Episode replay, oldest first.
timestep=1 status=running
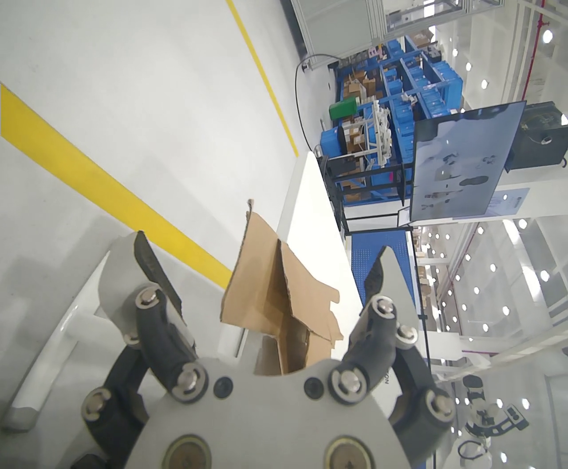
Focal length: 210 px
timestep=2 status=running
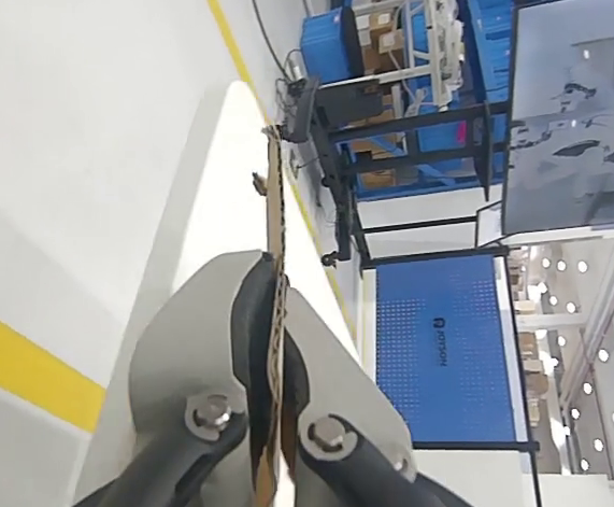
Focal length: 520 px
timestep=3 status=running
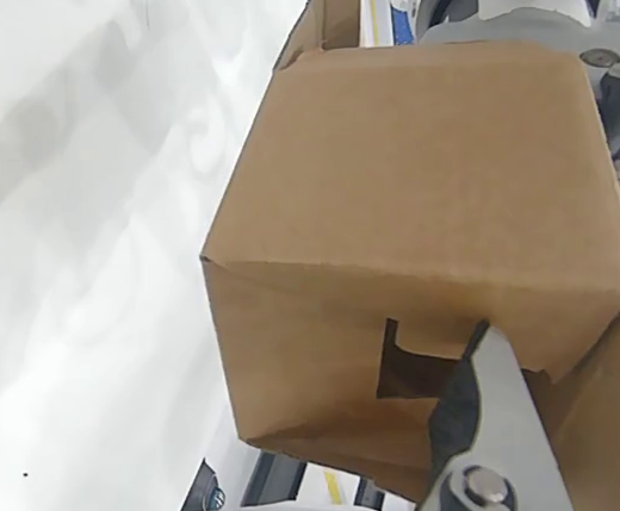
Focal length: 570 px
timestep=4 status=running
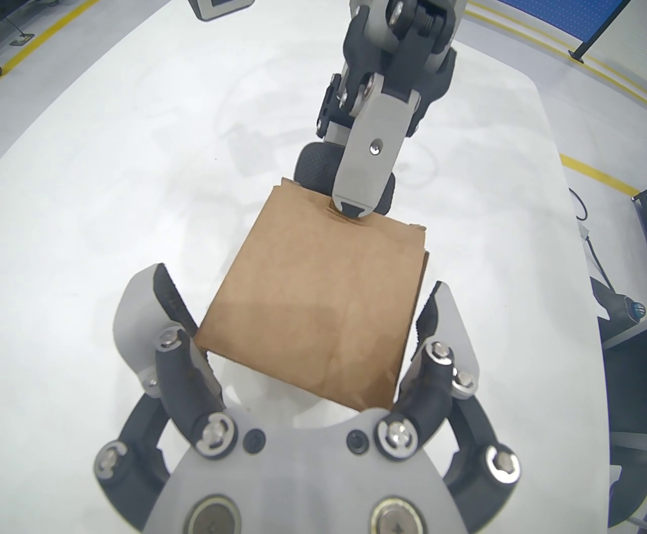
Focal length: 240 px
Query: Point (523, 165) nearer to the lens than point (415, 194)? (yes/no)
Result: no
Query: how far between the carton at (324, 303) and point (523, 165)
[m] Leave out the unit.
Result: 0.36
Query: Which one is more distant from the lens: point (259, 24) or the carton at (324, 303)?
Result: point (259, 24)
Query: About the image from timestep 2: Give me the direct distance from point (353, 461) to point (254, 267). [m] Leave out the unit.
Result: 0.06
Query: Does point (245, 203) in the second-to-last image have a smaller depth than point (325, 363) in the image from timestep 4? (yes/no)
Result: no
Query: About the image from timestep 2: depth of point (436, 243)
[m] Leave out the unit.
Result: 4.14
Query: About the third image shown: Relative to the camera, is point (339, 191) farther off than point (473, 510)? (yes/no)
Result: yes
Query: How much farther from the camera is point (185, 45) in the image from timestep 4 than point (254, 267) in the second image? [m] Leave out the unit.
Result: 0.14
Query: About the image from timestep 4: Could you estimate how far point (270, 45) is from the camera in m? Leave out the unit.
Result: 0.29
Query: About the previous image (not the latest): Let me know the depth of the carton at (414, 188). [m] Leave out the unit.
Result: 0.13
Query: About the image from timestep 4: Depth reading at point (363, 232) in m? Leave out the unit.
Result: 0.12
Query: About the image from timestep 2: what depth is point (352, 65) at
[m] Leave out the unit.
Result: 3.17
